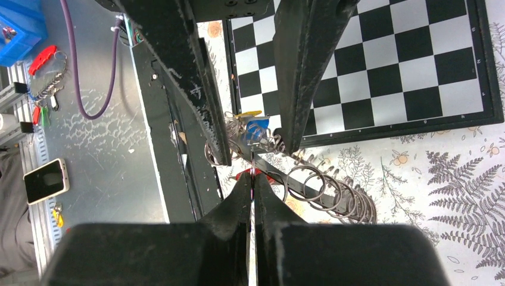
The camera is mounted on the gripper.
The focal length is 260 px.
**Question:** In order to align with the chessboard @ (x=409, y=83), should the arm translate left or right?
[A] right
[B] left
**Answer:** A

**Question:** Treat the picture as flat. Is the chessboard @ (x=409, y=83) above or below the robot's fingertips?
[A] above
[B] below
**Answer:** A

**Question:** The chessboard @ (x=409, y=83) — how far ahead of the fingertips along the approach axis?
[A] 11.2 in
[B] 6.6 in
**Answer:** B

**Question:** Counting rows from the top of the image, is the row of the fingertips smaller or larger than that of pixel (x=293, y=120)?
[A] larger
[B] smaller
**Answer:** A

